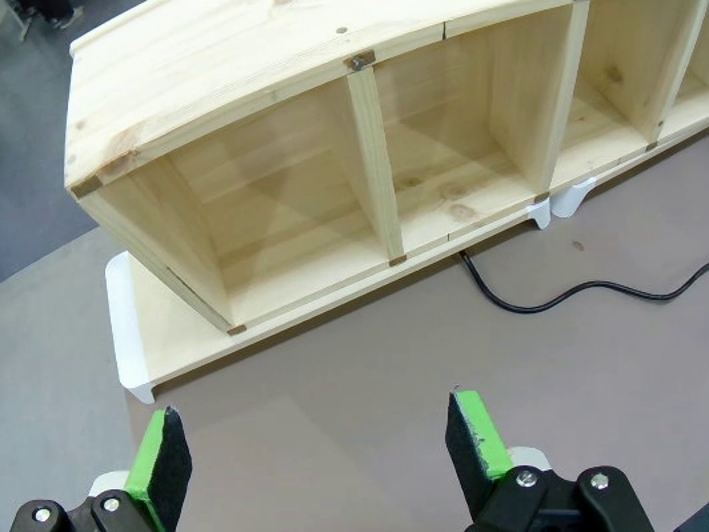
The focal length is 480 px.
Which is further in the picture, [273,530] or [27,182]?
[27,182]

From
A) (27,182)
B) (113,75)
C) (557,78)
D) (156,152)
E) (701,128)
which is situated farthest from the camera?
(27,182)

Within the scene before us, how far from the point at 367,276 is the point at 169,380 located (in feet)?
0.94

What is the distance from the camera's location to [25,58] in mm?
2222

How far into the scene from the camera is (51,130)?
68.37 inches

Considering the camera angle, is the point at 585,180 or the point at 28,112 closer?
the point at 585,180

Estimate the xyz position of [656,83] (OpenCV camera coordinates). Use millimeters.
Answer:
(359, -216, 465)

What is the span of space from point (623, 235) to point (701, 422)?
0.26 m

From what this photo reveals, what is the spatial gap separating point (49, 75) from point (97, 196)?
2383 mm

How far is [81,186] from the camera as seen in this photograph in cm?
28.9

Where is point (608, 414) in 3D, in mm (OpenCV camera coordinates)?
(278, 160, 461)

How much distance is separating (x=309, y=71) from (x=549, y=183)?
0.34 meters

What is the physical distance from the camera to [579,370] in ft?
1.61

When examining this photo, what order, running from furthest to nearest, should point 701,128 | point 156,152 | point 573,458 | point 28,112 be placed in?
1. point 28,112
2. point 701,128
3. point 573,458
4. point 156,152

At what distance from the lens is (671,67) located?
0.43 m

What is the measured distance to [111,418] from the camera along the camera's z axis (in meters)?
1.06

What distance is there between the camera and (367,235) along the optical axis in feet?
1.77

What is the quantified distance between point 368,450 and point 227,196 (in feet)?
1.15

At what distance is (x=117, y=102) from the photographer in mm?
317

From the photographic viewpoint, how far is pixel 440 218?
0.53m

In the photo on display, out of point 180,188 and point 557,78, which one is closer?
point 557,78

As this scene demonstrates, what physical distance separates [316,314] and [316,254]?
6.7 cm

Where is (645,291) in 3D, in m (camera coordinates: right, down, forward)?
(0.355, 0.030, 0.515)
